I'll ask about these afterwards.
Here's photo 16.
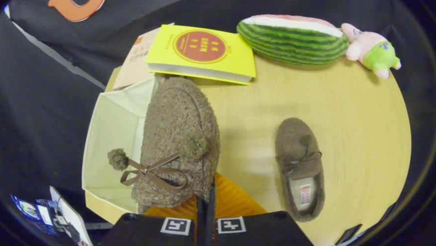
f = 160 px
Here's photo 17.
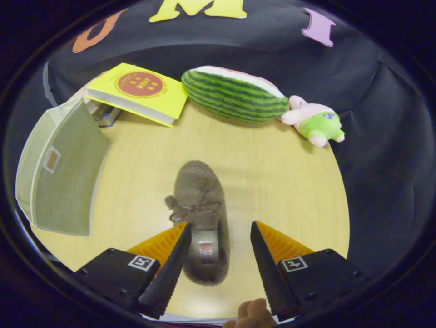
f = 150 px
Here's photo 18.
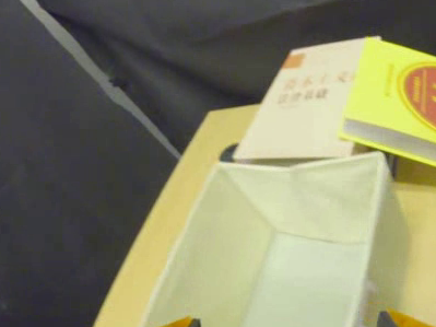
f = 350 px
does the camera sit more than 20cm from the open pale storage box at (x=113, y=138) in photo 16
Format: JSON {"value": true}
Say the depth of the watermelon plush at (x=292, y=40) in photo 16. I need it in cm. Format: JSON {"value_cm": 27.4}
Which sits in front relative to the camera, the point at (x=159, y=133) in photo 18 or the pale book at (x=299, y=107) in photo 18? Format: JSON {"value": "pale book at (x=299, y=107) in photo 18"}
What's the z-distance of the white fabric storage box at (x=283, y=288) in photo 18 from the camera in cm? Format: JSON {"value_cm": 40.3}
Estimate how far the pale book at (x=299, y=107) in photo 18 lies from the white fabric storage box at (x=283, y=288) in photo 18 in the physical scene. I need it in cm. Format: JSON {"value_cm": 26.9}
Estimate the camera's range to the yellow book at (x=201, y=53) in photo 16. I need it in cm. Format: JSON {"value_cm": 34.5}
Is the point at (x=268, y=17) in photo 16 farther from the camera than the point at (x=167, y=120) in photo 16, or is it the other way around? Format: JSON {"value": "point at (x=268, y=17) in photo 16"}
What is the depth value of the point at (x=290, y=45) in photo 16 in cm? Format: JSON {"value_cm": 29.0}
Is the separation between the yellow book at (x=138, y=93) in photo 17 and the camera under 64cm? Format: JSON {"value": true}
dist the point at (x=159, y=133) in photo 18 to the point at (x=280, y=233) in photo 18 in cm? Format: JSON {"value_cm": 87.0}
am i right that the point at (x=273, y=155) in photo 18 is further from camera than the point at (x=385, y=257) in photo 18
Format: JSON {"value": true}
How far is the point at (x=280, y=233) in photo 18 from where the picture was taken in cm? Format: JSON {"value_cm": 44.6}
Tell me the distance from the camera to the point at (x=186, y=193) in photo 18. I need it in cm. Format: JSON {"value_cm": 67.2}
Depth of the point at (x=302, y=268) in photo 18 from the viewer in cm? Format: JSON {"value_cm": 41.0}
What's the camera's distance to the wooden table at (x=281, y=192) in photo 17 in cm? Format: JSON {"value_cm": 29.4}
